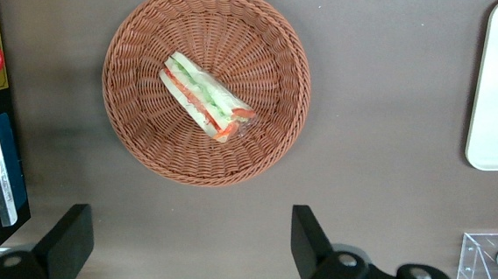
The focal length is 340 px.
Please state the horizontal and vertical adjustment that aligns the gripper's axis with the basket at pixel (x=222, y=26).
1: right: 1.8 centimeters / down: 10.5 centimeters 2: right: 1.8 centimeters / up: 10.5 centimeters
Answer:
2
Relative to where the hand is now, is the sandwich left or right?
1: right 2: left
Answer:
1
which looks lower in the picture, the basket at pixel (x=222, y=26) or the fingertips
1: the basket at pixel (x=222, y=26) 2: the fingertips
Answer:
2
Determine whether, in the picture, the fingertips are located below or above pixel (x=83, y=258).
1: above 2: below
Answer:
1
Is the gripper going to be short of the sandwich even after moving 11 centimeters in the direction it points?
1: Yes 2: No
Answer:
1
